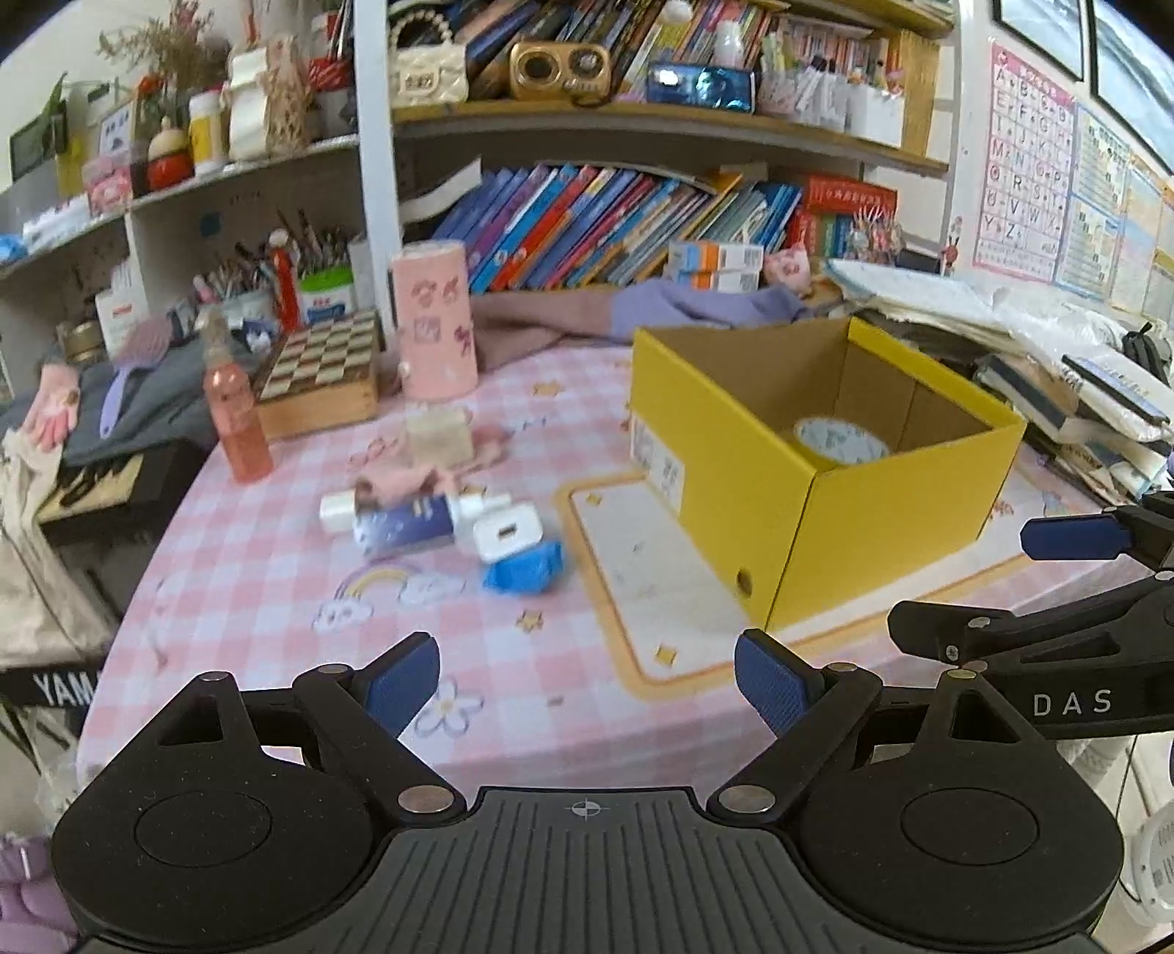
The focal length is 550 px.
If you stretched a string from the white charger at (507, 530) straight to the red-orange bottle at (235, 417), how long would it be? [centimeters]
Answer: 28.9 centimeters
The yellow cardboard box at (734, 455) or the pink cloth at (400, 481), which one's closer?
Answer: The yellow cardboard box
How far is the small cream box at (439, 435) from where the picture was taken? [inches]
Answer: 16.9 inches
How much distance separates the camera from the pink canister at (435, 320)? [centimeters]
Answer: 51.4 centimeters
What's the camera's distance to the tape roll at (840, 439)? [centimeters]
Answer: 45.7 centimeters
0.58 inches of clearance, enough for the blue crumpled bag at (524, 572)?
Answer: No
